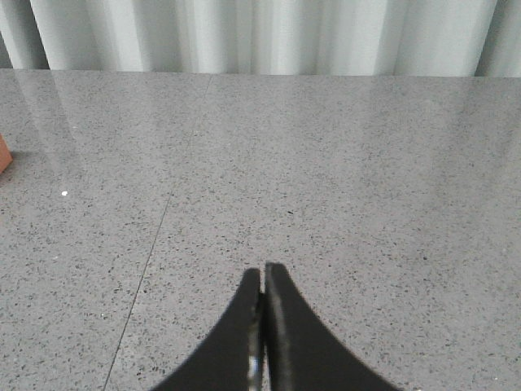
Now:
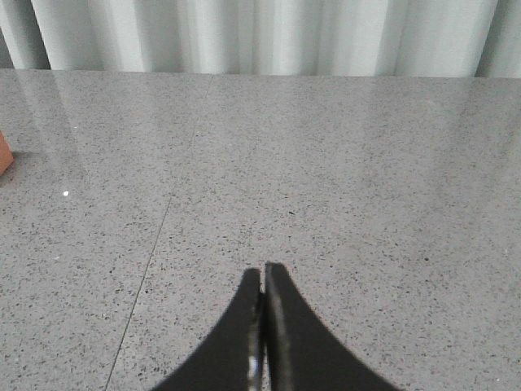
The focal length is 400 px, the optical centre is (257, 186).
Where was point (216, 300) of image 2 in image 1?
[214, 299]
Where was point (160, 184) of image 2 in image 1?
[159, 184]
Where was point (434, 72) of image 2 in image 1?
[433, 71]
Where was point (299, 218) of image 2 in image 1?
[297, 218]
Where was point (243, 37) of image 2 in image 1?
[242, 37]
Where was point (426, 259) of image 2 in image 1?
[425, 258]
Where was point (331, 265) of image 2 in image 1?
[330, 265]
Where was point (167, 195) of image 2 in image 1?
[165, 195]
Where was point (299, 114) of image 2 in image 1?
[297, 114]
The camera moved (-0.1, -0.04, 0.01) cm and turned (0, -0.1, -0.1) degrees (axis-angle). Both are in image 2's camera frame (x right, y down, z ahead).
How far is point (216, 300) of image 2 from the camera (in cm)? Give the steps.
Same point in image 1: (214, 299)
Lens distortion: small
Corrected for the turn = (214, 299) rotated by (0, 0.1, 0.1) degrees = (215, 299)
Parallax in x = 215 - 216 = -1 px, too small to triangulate
Estimated depth ≈ 31.2 cm
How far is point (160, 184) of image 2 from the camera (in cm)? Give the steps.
Same point in image 1: (159, 184)
Lens distortion: small
Corrected for the turn = (159, 184) rotated by (0, 0.1, 0.1) degrees = (160, 184)
Parallax in x = 160 - 160 = 0 px, too small to triangulate
Estimated depth ≈ 43.2 cm
